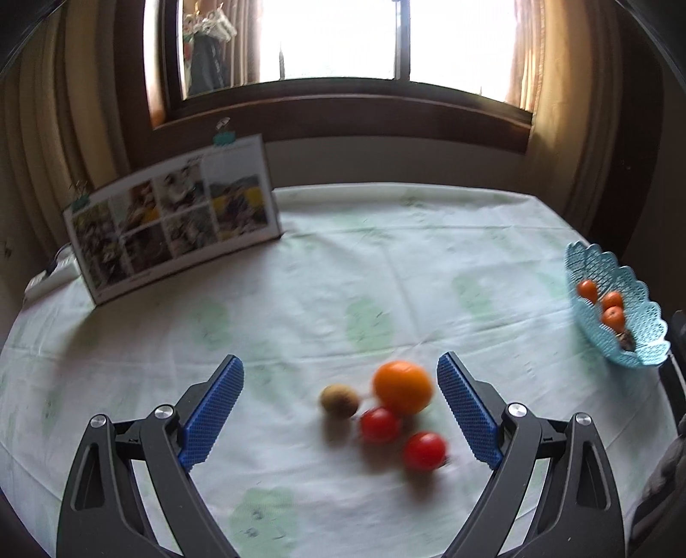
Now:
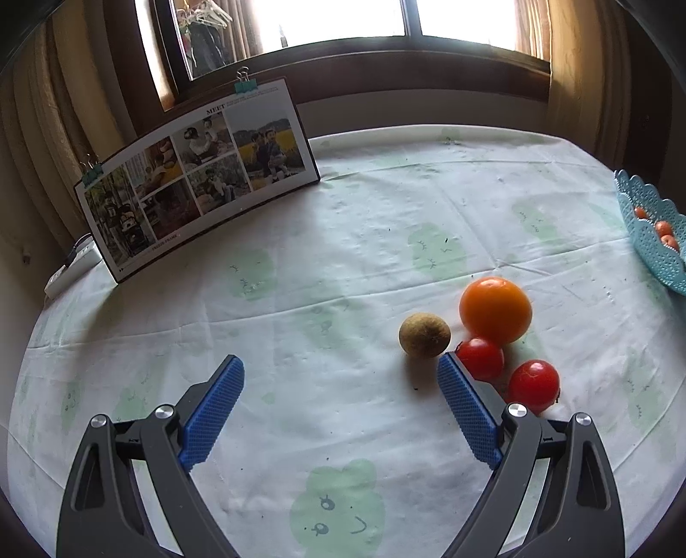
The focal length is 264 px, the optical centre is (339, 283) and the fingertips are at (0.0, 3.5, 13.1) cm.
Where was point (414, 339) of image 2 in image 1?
[329, 404]
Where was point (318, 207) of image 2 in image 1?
[275, 268]
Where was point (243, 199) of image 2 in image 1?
[212, 247]
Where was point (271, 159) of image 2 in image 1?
[239, 213]
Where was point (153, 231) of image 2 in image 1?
[131, 265]
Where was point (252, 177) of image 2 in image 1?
[221, 228]
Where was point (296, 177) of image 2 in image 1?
[261, 232]
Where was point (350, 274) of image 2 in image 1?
[291, 339]
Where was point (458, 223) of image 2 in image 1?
[395, 296]
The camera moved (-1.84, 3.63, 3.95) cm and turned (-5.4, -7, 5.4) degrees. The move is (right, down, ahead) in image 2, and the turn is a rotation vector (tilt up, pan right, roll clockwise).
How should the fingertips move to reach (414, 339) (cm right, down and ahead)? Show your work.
Same point in image 1: (329, 404)
Lens distortion: too large to triangulate
Estimated depth ≈ 13.0 cm
Right of the camera ≈ 3.9 cm
Down from the camera ≈ 2.8 cm
Offset = (right, down, depth) − fingertips = (3.9, 2.8, 13.0) − (0.0, 3.5, 13.1) = (3.9, -0.7, -0.1) cm
Between the fingers? maybe
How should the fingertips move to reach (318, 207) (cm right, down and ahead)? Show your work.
Same point in image 1: (275, 268)
Lens distortion: small
Without the rotation = (275, 268) rotated by (5.4, 7, -5.4) degrees = (306, 248)
Disparity in y = 248 − 207 = 41 px
Pixels from centre = 248 − 283 = -35 px
Depth = (focal length × move down − pixels from centre × move ahead) / disparity = (264 × 3.63 − (-35) × 3.95) / 41 = (958.32 − (-138.25)) / 41 = 1096.57 / 41 = 26.7 cm
Right of the camera ≈ -2.2 cm
Down from the camera ≈ -7.9 cm
Offset = (right, down, depth) − fingertips = (-2.2, -7.9, 26.7) − (0.0, 3.5, 13.1) = (-2.2, -11.4, 13.6) cm
Between the fingers? no
